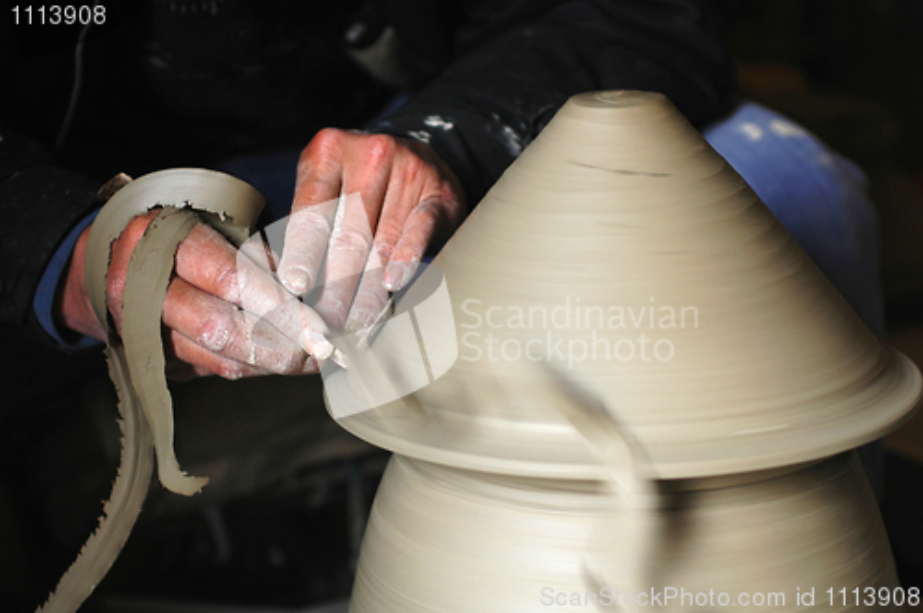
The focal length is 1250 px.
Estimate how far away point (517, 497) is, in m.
0.61
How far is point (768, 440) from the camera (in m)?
0.58
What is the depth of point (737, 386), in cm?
59.6
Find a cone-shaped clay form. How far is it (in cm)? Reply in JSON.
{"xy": [637, 314], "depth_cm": 60.3}
